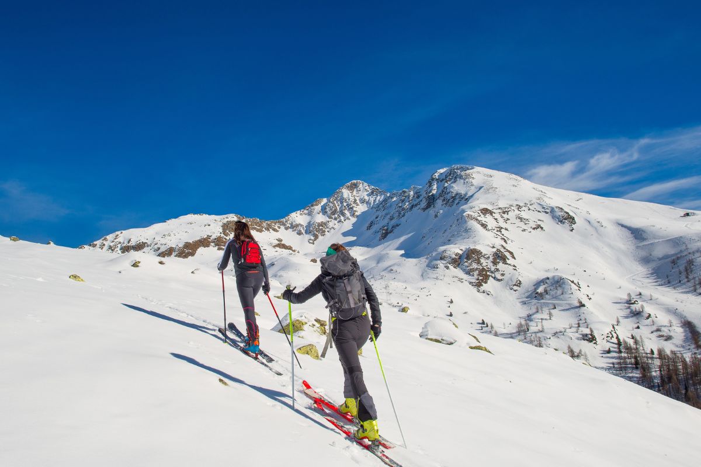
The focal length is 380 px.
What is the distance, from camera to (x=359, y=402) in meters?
6.51

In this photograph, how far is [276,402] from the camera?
6750 mm

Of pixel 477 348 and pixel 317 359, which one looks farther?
pixel 477 348

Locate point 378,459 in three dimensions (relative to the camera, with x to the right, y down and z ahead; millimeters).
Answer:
(432, 3515, 5883)

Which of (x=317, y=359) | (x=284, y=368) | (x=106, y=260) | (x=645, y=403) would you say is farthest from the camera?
(x=106, y=260)

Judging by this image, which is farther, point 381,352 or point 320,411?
point 381,352

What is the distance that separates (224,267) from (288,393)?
4455 millimetres

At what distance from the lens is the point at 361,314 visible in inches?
283

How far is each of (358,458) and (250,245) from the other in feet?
20.5

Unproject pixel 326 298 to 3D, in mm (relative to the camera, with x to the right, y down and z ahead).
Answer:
(-456, 1215, 7113)

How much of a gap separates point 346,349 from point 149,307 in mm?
10069

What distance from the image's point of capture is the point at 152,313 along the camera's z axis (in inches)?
490

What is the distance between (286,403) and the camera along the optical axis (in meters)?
7.02

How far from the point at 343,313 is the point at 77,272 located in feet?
68.3

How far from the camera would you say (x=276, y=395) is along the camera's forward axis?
24.2 ft

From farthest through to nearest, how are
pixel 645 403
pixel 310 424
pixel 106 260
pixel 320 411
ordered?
1. pixel 106 260
2. pixel 645 403
3. pixel 320 411
4. pixel 310 424

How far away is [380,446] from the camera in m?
6.31

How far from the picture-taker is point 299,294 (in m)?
7.59

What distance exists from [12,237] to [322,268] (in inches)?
1498

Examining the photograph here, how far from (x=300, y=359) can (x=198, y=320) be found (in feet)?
15.7

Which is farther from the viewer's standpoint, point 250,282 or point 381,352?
point 381,352

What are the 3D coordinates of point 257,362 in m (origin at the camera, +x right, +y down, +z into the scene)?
(-2.34, 3.26, 9.56)

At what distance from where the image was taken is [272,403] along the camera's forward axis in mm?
6598
